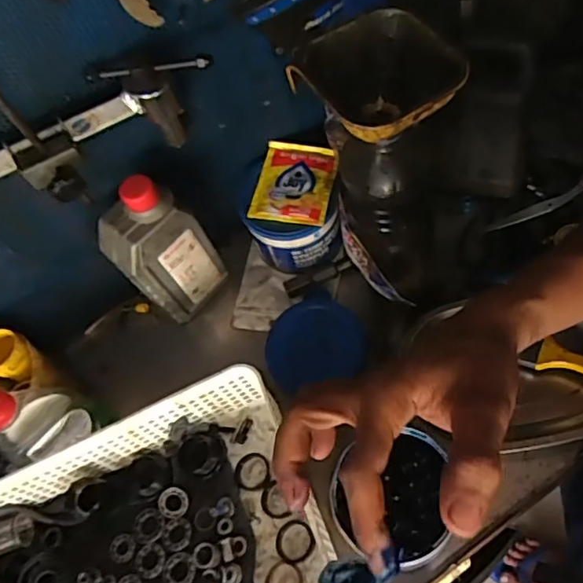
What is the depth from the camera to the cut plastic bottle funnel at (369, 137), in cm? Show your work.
Edge pixels: (341, 25), (432, 296)
Physical span parallel to the image plane: about 23.8 cm
Span in the image = sqrt((432 - 341)^2 + (296 - 25)^2) = 286 px
Focal length: about 570 px
Depth = focal length * physical span / span in the image = 570 * 23.8 / 286 = 47.4 cm
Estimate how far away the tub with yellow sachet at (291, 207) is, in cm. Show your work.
Edge pixels: (291, 142), (291, 274)
Physical span parallel to the image plane: about 14.6 cm
Span in the image = 274 - 142 = 132 px
Depth = focal length * physical span / span in the image = 570 * 14.6 / 132 = 63.0 cm
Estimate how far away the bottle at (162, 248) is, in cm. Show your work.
Edge pixels: (118, 188), (220, 290)
Physical span parallel to the image plane: about 14.3 cm
Span in the image = sqrt((220 - 118)^2 + (290 - 188)^2) = 144 px
Depth = focal length * physical span / span in the image = 570 * 14.3 / 144 = 56.6 cm
